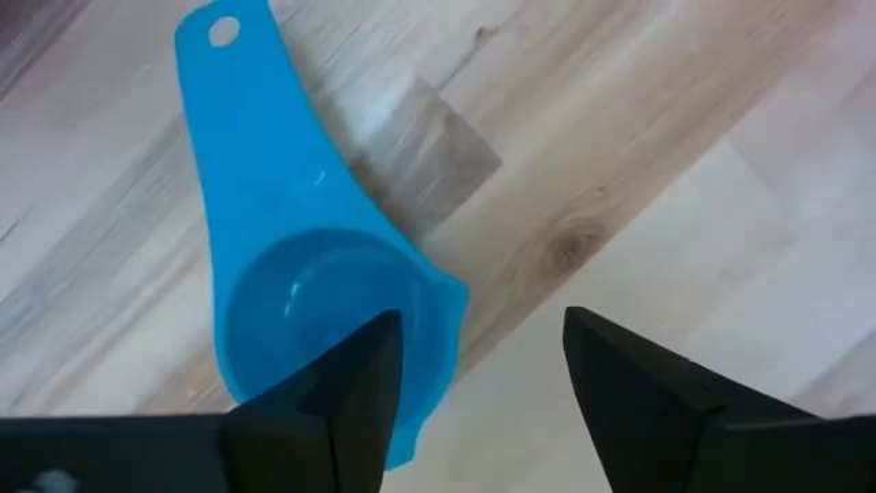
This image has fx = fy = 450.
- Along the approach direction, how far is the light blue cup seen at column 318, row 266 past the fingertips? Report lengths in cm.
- 3.9 cm forward.
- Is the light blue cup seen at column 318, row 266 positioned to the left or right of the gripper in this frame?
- Looks like left.
